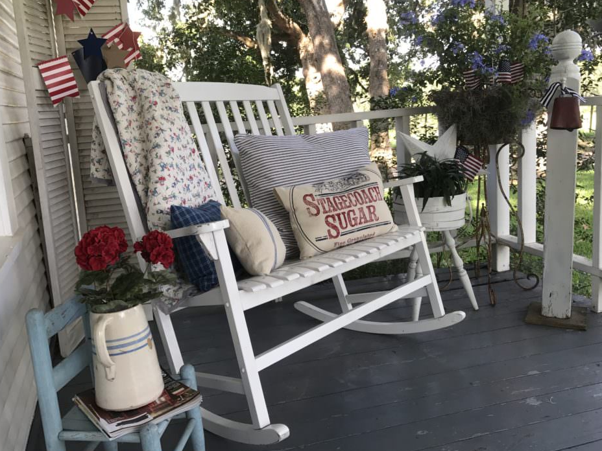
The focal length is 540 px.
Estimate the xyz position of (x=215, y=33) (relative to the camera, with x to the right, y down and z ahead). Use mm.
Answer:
(-1241, -2799, 7805)

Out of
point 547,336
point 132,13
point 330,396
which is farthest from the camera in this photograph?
point 132,13

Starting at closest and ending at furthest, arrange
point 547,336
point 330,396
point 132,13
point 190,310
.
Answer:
point 330,396 → point 547,336 → point 190,310 → point 132,13

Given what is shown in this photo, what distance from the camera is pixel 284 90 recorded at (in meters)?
8.24

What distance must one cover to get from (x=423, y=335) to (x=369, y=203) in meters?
0.65

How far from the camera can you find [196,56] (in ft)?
26.2

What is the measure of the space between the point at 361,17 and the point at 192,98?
22.2ft

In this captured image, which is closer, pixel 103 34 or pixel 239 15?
pixel 103 34

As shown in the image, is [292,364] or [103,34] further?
[103,34]

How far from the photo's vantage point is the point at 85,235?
1.24 metres

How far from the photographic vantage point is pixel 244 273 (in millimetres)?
1934

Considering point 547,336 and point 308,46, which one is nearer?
point 547,336

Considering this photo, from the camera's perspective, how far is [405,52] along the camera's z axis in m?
9.01

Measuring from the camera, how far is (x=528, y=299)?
2.65 metres

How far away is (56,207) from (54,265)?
0.28m

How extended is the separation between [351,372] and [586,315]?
45.0 inches

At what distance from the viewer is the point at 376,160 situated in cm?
373

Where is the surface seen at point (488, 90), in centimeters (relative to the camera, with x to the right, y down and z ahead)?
(88, -64, 256)

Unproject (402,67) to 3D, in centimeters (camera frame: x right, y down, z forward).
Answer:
(170, -266, 908)

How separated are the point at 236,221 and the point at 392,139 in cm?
756

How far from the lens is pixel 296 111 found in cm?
855

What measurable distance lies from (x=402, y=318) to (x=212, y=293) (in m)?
1.14

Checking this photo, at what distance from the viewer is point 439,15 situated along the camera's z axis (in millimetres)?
2664
